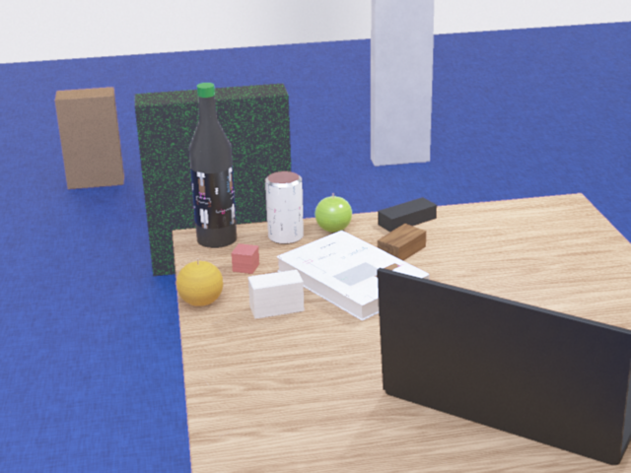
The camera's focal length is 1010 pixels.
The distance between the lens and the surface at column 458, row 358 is 1.33 meters.
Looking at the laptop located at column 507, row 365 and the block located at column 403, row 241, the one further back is the block.
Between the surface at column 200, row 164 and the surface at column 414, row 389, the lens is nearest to the surface at column 414, row 389.
